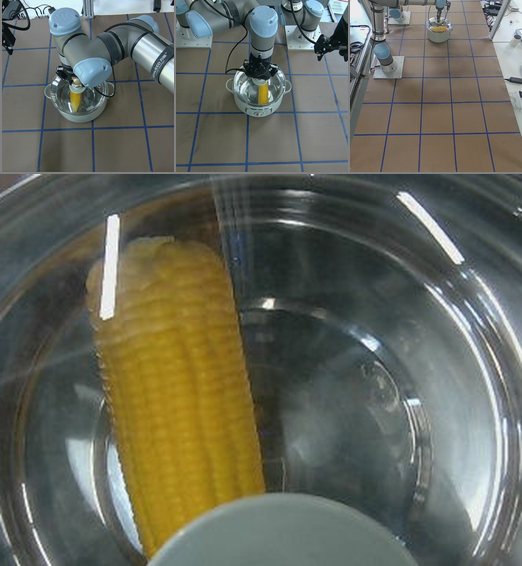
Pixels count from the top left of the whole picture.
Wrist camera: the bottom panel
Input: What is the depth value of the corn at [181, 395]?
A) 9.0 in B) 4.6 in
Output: A) 9.0 in
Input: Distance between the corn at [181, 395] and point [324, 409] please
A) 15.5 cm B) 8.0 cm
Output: B) 8.0 cm
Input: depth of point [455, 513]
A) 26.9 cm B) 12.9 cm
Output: A) 26.9 cm
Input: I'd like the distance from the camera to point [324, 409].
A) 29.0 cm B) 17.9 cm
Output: A) 29.0 cm
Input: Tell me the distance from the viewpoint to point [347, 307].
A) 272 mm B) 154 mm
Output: A) 272 mm
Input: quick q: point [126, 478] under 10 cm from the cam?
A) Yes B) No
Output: B) No
